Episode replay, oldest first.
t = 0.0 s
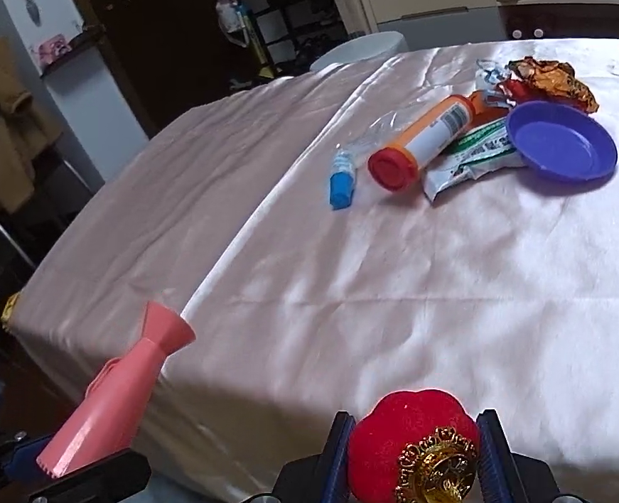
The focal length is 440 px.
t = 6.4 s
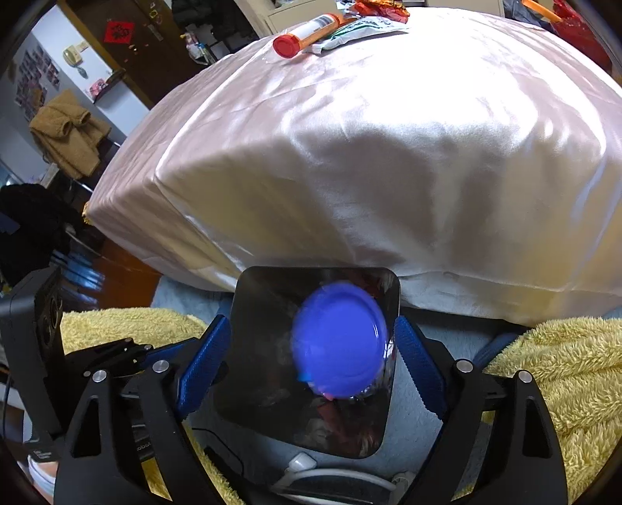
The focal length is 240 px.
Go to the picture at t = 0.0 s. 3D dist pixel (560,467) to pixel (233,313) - 20.4 centimetres.
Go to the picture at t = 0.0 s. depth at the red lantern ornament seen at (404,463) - 9.1 centimetres.
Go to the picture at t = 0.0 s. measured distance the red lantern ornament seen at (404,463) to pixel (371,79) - 49.2 centimetres.
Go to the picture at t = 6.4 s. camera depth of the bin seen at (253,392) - 22.0 centimetres.
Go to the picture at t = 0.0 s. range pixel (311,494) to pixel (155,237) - 37.7 centimetres.
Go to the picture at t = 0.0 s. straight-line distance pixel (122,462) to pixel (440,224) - 21.1 centimetres.
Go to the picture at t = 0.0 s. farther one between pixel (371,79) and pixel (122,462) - Pixel (371,79).
